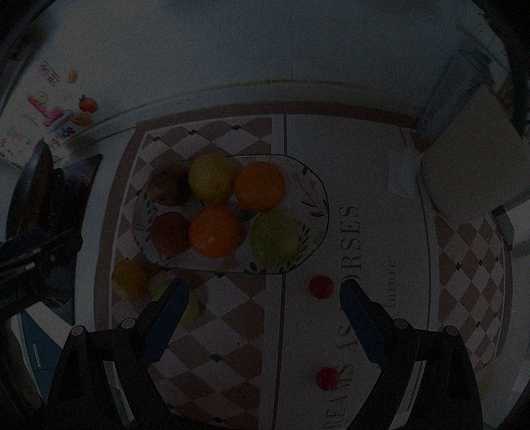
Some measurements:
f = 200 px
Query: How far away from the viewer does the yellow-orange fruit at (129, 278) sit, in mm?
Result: 224
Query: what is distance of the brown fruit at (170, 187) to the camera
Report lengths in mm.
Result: 233
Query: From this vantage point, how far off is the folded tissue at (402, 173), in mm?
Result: 257
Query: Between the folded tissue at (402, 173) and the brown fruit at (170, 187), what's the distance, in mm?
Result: 331
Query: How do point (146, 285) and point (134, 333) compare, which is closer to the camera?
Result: point (134, 333)
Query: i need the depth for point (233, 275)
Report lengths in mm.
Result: 259
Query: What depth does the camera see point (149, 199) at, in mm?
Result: 284
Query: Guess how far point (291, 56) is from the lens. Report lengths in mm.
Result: 243
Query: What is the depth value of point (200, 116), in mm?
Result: 343
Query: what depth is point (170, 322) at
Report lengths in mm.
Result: 85
